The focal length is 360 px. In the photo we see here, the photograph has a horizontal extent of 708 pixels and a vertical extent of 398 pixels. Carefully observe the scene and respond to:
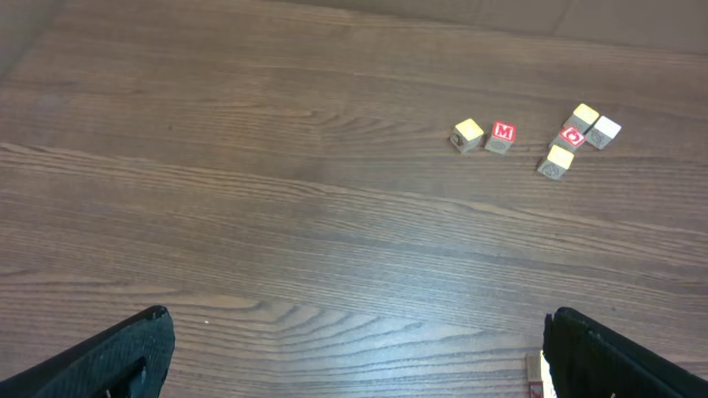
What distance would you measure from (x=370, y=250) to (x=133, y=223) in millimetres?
291

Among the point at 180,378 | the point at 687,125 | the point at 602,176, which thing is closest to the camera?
the point at 180,378

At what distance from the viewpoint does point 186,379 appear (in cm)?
36.3

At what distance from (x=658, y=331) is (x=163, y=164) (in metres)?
0.643

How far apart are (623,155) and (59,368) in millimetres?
655

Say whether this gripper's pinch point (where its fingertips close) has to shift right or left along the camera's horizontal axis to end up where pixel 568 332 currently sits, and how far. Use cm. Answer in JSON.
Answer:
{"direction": "right", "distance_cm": 5.1}

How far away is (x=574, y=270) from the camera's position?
1.445ft

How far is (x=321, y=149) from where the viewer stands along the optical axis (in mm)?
503

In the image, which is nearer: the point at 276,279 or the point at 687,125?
the point at 276,279

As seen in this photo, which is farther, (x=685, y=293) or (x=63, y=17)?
(x=63, y=17)

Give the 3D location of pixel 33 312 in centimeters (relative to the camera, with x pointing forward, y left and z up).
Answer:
(38.4, 34.7, -12.2)

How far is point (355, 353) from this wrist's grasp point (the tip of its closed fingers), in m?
0.316

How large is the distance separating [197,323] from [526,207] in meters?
0.428

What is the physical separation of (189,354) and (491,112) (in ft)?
1.698

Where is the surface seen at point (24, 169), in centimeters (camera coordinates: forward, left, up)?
(46.3, 43.0, 3.9)

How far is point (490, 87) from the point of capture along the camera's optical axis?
0.577 metres

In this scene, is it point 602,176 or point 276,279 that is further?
point 602,176

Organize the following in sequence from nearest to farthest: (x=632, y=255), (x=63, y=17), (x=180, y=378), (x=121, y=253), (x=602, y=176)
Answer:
(x=180, y=378) < (x=121, y=253) < (x=632, y=255) < (x=602, y=176) < (x=63, y=17)

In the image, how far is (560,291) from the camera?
0.427 metres

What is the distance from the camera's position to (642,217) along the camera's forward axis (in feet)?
1.578

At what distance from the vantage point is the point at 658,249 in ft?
1.508

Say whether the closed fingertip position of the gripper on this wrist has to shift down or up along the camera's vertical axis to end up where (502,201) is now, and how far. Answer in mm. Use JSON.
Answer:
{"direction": "up", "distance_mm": 31}

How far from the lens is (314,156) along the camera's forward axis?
0.497 meters

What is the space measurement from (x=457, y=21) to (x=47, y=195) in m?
0.687

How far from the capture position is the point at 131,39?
0.585m

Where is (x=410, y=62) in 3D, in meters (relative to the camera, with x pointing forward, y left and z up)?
(0.594, -0.092, 0.228)

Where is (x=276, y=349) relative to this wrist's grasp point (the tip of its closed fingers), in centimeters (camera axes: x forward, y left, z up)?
(28.5, 8.3, -12.6)
